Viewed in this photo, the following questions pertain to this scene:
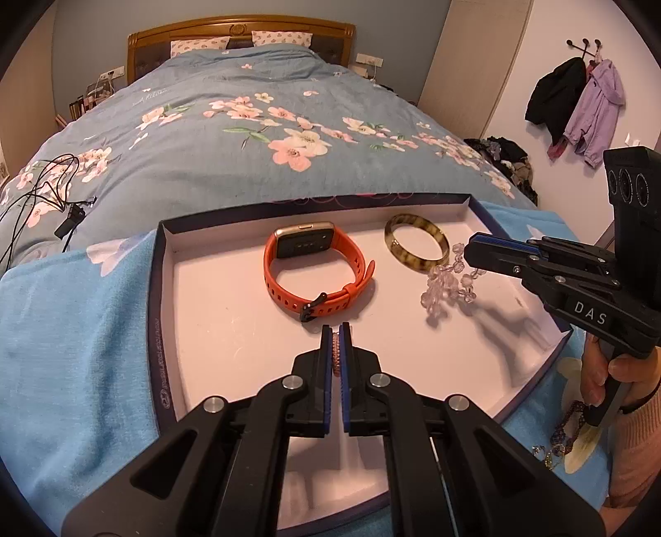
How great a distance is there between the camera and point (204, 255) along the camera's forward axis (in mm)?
165

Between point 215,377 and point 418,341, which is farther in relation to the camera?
point 418,341

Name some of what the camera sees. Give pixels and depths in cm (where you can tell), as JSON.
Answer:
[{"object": "box lid", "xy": [165, 264], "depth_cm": 13.9}, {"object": "mottled bangle", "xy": [416, 248]}, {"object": "pink beaded band", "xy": [336, 351]}, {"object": "orange watch", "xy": [318, 269], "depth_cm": 17.7}, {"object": "clear bead bracelet", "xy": [448, 283]}, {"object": "blue cloth", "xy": [74, 351]}]

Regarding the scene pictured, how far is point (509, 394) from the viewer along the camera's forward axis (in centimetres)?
13.6

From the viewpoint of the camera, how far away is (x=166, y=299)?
130mm

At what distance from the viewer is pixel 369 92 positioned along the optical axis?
101.0 cm

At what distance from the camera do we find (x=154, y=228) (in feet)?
0.853

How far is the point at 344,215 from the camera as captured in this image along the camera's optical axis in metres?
0.199

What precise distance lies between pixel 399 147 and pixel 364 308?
0.557m

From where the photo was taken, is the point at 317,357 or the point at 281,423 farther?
the point at 317,357

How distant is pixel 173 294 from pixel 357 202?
153mm

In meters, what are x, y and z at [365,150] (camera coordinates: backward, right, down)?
(-0.491, 0.067, -0.242)

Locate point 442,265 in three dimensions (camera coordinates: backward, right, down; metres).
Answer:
(-0.197, 0.090, -0.001)

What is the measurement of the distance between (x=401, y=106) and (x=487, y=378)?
1.138 meters

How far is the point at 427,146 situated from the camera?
65.8cm

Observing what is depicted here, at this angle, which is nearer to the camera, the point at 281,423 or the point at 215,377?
the point at 281,423

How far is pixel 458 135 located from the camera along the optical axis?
1.765 meters

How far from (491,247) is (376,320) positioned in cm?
9.0
